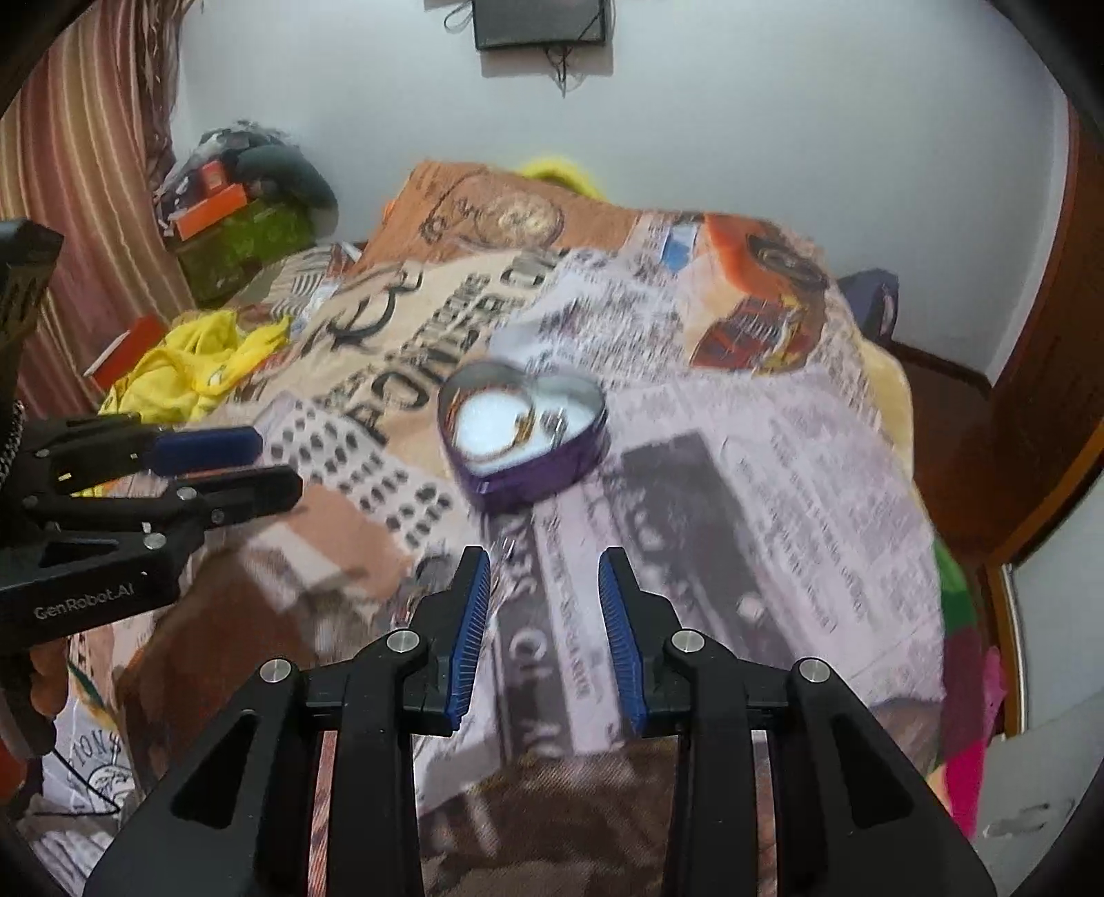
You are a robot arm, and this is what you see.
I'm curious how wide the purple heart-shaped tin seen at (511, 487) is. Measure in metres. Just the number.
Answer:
0.093
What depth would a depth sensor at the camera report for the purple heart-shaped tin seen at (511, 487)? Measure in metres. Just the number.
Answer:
0.218
